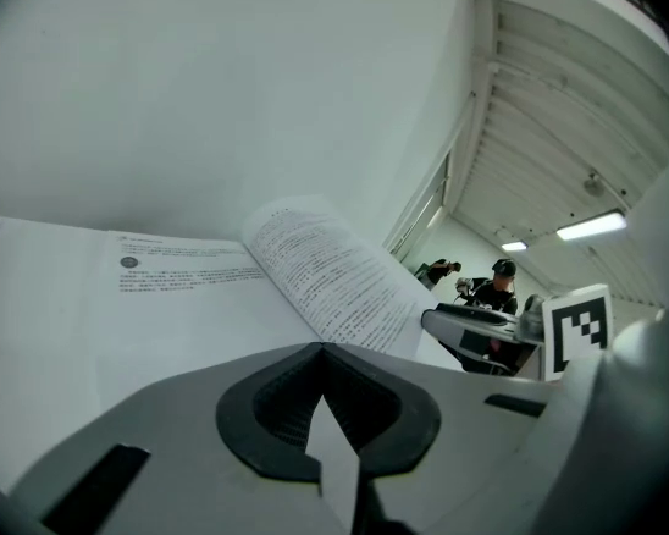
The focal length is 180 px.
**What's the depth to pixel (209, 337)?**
118 millimetres.

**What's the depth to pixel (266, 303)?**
187 millimetres.

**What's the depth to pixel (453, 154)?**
2016 millimetres.

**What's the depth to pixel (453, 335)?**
174 millimetres.

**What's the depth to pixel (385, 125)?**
558 millimetres.

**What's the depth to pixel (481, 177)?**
2441 millimetres.

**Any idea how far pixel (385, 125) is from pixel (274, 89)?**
465 millimetres.

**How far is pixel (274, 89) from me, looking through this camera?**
252 millimetres.

